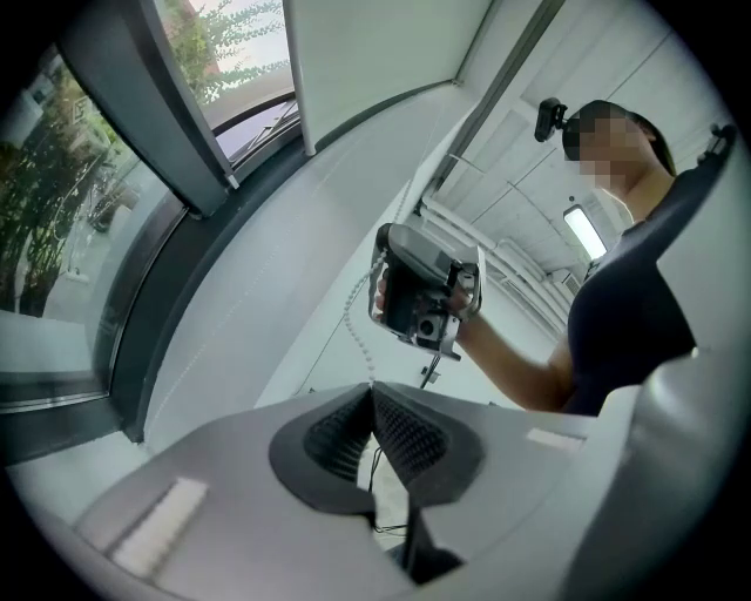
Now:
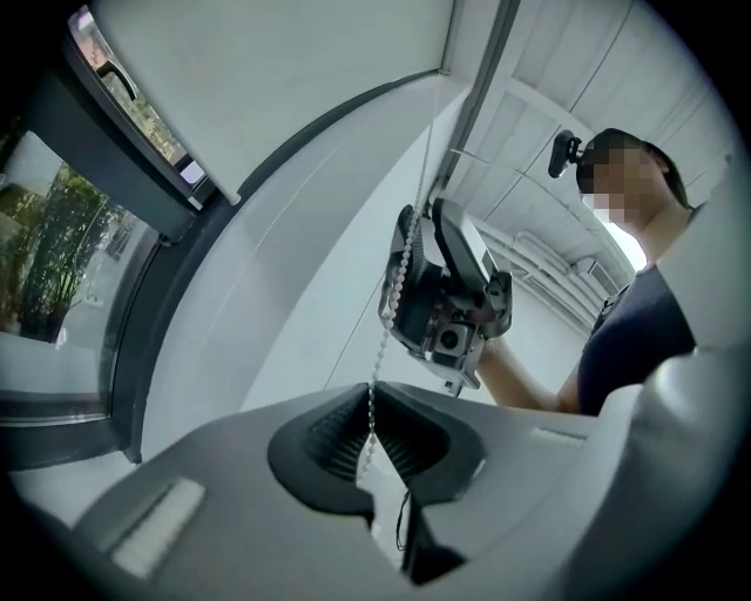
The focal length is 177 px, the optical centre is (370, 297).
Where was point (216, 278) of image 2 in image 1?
[250, 255]
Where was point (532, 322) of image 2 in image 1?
[505, 319]
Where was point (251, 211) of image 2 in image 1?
[284, 197]
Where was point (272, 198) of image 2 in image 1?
[306, 189]
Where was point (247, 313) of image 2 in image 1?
[285, 288]
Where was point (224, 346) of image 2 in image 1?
[260, 316]
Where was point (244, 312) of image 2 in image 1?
[283, 287]
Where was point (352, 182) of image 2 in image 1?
[377, 187]
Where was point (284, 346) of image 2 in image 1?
[314, 318]
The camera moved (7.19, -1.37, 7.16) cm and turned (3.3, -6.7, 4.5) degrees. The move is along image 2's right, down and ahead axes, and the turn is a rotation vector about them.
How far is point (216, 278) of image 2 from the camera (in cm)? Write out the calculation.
Match in image 1: (250, 255)
Lens distortion: too large to triangulate
Depth ≈ 24.9 cm
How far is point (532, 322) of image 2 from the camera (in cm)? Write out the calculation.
Match in image 1: (505, 319)
Lens distortion: too large to triangulate
Depth ≈ 183.9 cm
